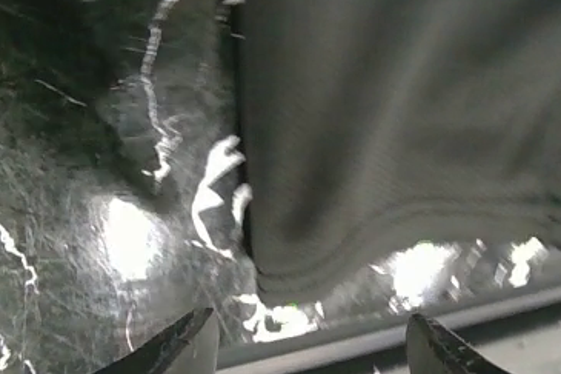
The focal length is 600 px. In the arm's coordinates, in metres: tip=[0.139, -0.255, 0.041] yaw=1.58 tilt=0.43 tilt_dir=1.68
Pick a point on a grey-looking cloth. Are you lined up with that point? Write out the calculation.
Grey-looking cloth: pixel (495, 59)
Going straight down, the gripper lands at: (263, 238)
Error right in the image ≈ 0.068 m
Error up in the image ≈ 0.040 m
Image right, in the arm's axes = (cos(yaw), sin(yaw)) = (cos(1.58), sin(1.58)) = (-0.009, 1.000)
Image up, in the arm's axes = (-sin(yaw), cos(yaw)) = (-1.000, -0.009)
Move = error right · image right + error up · image up = 0.068 · (-0.009, 1.000) + 0.040 · (-1.000, -0.009) = (-0.041, 0.068) m
New position = tip + move = (0.139, -0.255) + (-0.041, 0.068) = (0.098, -0.187) m
Length of the move = √((-0.041)² + 0.068²) = 0.079 m
Lined up (within 0.02 m)? 0.079 ≥ 0.02, so no
